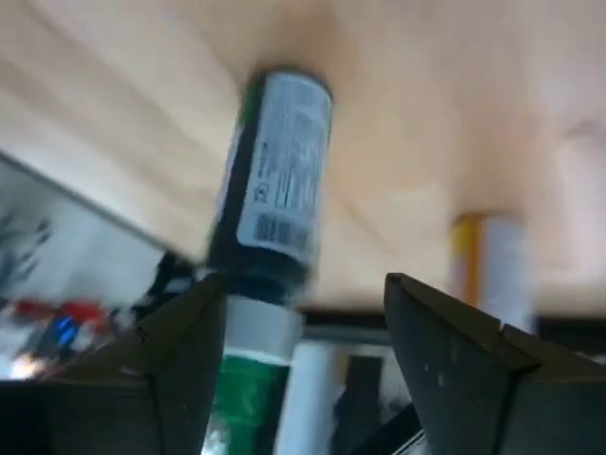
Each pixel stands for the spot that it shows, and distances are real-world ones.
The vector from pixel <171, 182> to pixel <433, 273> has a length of 17.5 centimetres.
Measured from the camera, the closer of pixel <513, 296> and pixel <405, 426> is pixel <513, 296>.
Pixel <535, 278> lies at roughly 25.1 centimetres from the camera.
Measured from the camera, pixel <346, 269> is 30.1 centimetres away.
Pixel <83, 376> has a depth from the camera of 5.6 centimetres.
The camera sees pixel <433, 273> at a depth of 27.3 centimetres.
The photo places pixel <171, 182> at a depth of 23.7 centimetres.
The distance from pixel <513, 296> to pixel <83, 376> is 17.7 centimetres.
